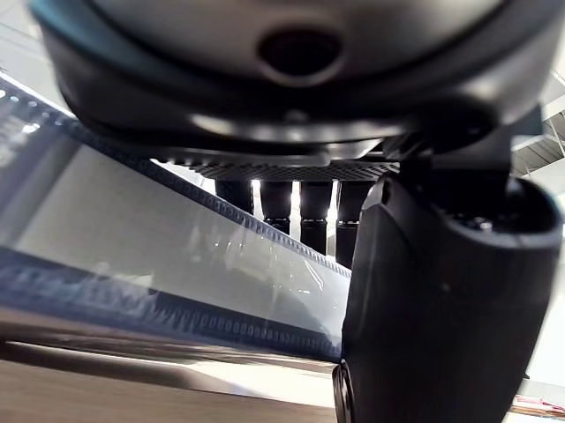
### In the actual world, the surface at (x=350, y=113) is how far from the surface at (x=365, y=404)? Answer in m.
0.070 m.

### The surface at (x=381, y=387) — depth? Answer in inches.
2.4 in.

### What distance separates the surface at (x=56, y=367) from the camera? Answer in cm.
6.8 cm.

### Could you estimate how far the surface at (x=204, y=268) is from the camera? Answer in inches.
2.6 in.

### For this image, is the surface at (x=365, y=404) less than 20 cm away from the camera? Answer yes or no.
Yes.

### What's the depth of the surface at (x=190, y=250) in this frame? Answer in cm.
6.6 cm.

